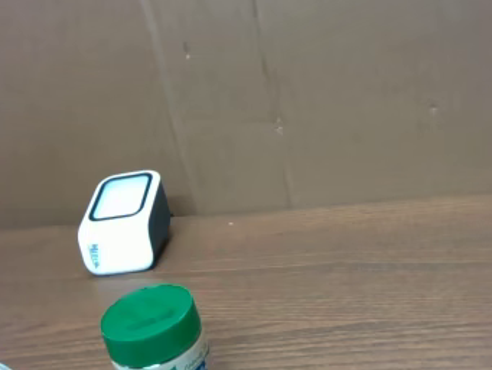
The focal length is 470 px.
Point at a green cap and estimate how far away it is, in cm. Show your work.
Pixel: (149, 324)
Endpoints: (106, 342), (195, 310)
Span in pixels = √((195 − 106)² + (342 − 310)²) = 95 px
Physical span ≈ 6.1 cm
Distance = focal length × physical span ÷ span in pixels = 470 × 6.1 ÷ 95 = 30.2 cm
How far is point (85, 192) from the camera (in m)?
0.740
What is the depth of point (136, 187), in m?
0.597
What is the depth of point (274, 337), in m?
0.408
